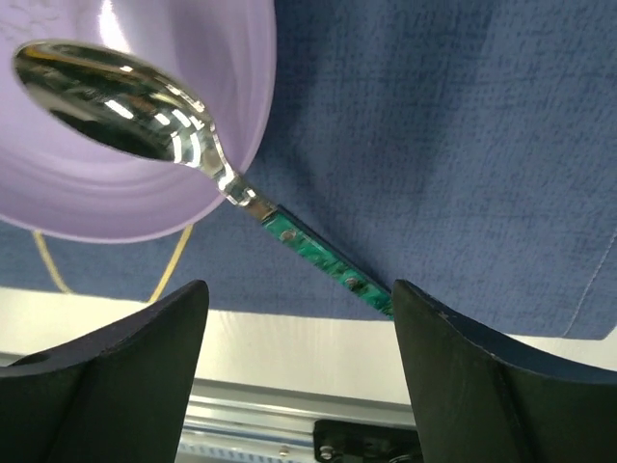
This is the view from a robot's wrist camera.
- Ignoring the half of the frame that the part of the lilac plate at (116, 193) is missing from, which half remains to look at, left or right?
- Left
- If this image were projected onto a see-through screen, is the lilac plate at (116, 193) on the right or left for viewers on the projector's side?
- Left
